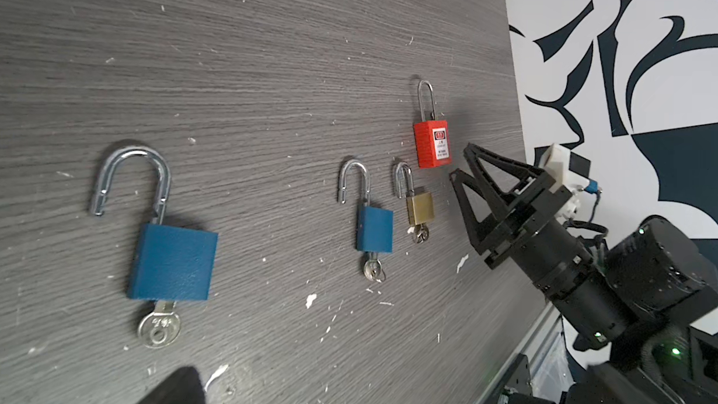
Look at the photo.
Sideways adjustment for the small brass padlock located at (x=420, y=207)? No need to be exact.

Right by 0.04 m.

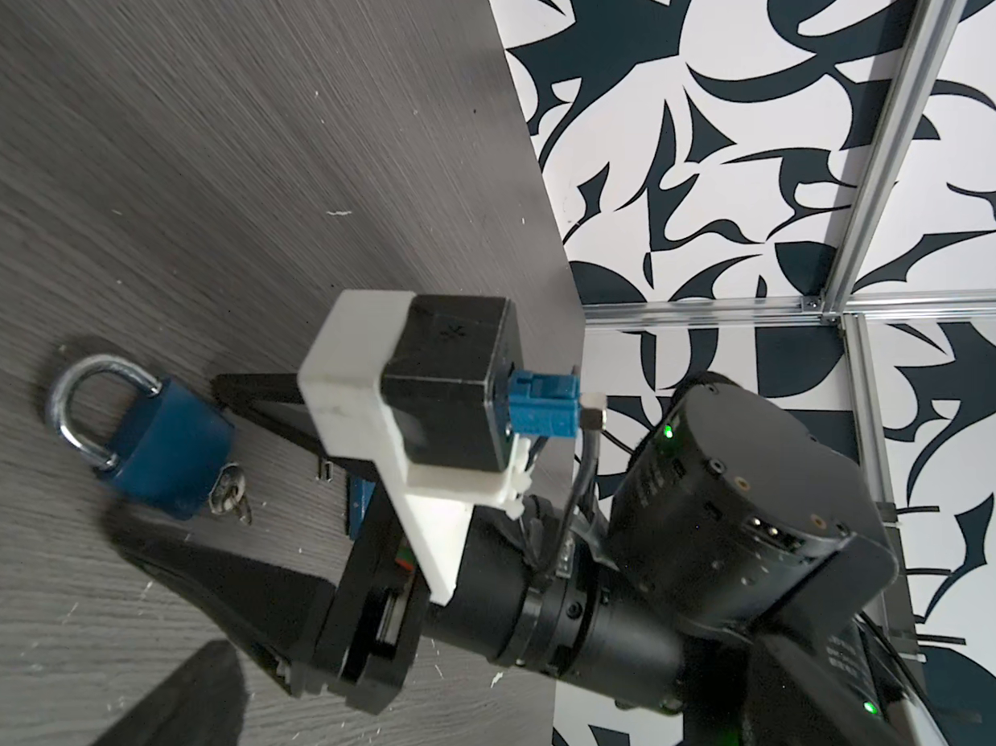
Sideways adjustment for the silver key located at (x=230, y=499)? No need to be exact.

Left by 0.11 m.

